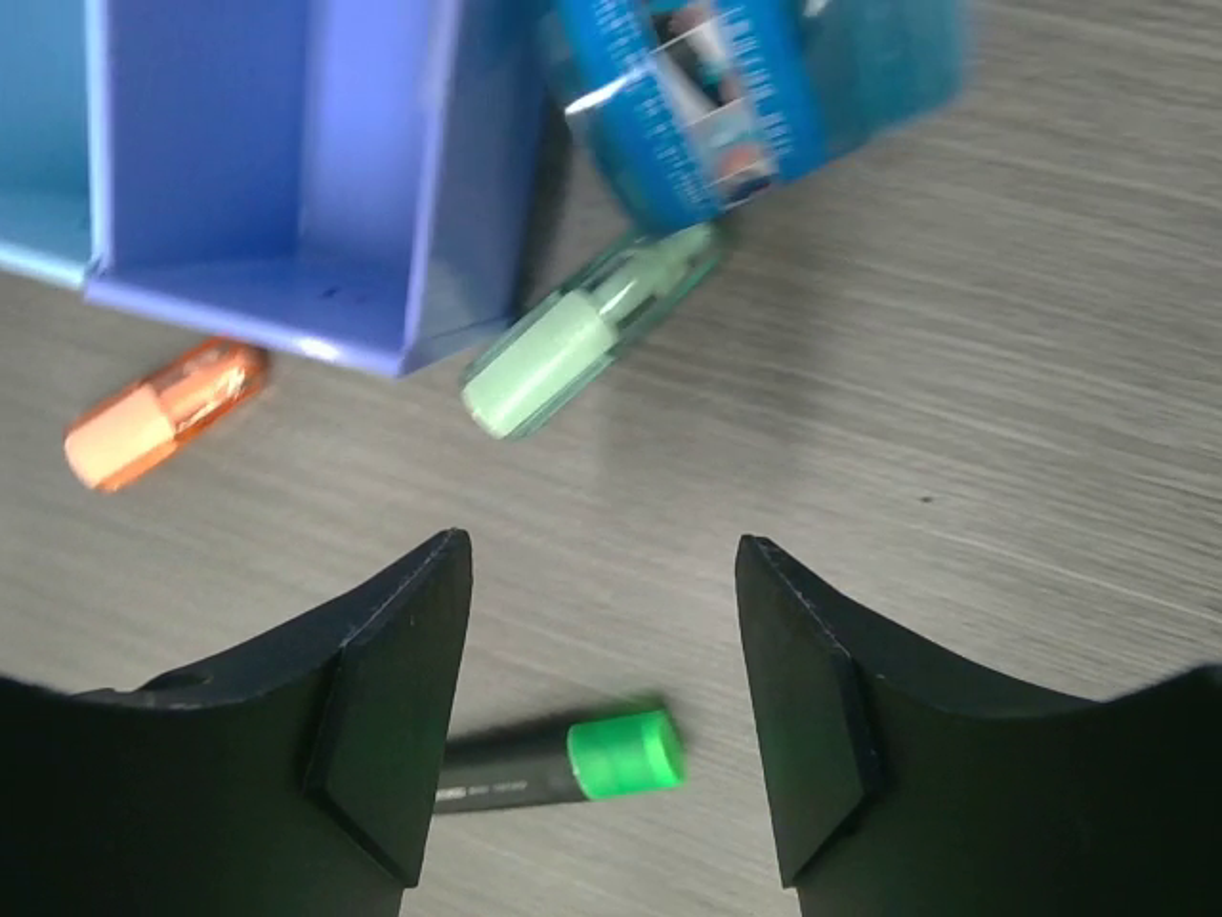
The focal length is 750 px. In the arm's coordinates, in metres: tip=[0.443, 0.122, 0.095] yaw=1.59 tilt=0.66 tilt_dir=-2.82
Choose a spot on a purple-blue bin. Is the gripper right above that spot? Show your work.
Purple-blue bin: at (312, 167)
Going straight down, the gripper lands at: (663, 454)
Gap right in the image ~ -0.106 m
Gap up in the image ~ 0.082 m
Image right, in the arm's axes = (cos(yaw), sin(yaw)) = (cos(1.59), sin(1.59)) = (-0.019, 1.000)
Image up, in the arm's axes = (-sin(yaw), cos(yaw)) = (-1.000, -0.019)
Move = gap right * image right + gap up * image up = -0.106 * (-0.019, 1.000) + 0.082 * (-1.000, -0.019) = (-0.080, -0.108) m
Goal = tip + move = (0.443, 0.122) + (-0.080, -0.108) = (0.363, 0.014) m
Distance to move = sqrt((-0.080)**2 + (-0.108)**2) = 0.134 m
Lined up (within 0.02 m)? 0.134 >= 0.02, so no
